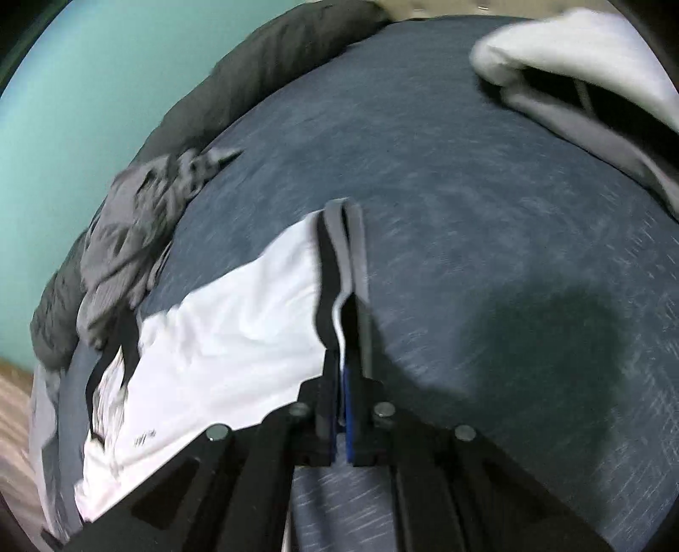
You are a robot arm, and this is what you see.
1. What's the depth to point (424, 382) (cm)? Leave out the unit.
11.4
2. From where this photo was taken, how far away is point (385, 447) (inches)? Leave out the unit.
2.6
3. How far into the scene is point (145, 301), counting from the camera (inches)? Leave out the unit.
13.2
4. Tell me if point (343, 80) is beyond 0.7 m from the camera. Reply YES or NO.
NO
